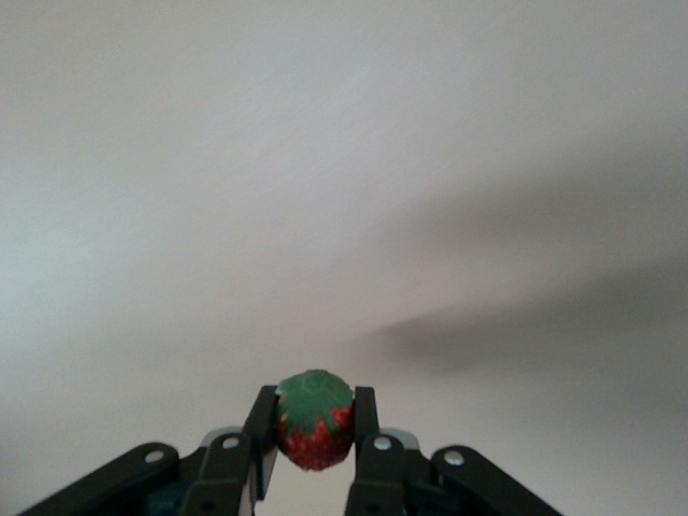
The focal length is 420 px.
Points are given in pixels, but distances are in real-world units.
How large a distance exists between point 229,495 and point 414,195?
158 mm

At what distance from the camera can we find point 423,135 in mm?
202

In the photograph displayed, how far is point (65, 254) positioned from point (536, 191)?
28.9 cm

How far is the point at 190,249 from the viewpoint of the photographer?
0.25 metres

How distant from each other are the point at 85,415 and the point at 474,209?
0.31 meters

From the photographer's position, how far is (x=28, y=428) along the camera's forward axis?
32.3 cm

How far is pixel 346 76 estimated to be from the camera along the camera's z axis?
20.4 centimetres

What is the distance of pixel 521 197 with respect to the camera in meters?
0.20

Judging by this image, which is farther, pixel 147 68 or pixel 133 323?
pixel 133 323

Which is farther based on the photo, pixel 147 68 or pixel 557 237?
pixel 147 68

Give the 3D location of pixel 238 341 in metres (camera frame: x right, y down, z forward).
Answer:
(-0.067, 0.050, 0.256)

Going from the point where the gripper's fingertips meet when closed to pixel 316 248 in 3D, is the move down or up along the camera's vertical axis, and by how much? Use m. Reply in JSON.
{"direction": "up", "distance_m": 0.066}

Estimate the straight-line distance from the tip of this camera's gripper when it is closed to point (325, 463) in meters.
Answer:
0.03

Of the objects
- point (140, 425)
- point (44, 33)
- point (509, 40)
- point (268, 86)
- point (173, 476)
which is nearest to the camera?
point (173, 476)

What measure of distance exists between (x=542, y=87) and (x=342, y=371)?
0.586 feet

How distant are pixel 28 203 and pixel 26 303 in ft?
0.24

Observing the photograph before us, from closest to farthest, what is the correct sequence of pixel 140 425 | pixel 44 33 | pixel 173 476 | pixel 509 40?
1. pixel 173 476
2. pixel 509 40
3. pixel 44 33
4. pixel 140 425

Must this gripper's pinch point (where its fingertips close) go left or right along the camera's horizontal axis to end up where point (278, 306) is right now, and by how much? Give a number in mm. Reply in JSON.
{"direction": "left", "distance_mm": 29}

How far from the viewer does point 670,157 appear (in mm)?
180

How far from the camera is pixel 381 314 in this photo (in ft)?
0.75

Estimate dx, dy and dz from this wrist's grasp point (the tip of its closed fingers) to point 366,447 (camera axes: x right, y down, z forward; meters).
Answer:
(0.016, -0.008, -0.049)

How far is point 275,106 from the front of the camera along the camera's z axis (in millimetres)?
217

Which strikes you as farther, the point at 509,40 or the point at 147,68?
the point at 147,68

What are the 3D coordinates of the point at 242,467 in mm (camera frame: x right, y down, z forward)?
(-27, 54, 107)

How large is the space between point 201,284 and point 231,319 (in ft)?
0.09

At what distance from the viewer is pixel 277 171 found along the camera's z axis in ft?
0.74

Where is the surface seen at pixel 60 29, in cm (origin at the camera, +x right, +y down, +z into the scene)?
(-16.4, -13.2, 23.6)
